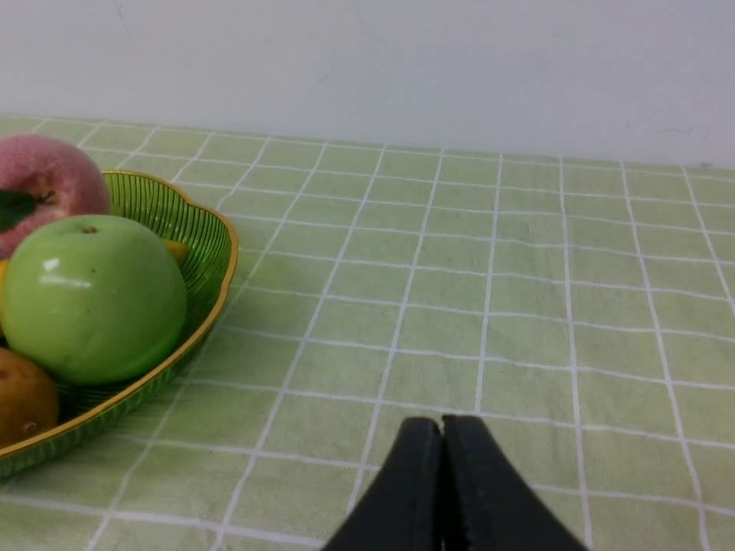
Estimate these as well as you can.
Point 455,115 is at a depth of 0.551 m.
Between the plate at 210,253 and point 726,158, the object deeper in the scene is point 726,158.
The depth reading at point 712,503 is 0.287 m.
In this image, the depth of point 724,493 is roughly 0.290 m.
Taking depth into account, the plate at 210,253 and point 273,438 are 0.133 m apart.
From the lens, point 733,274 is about 0.421 m away.
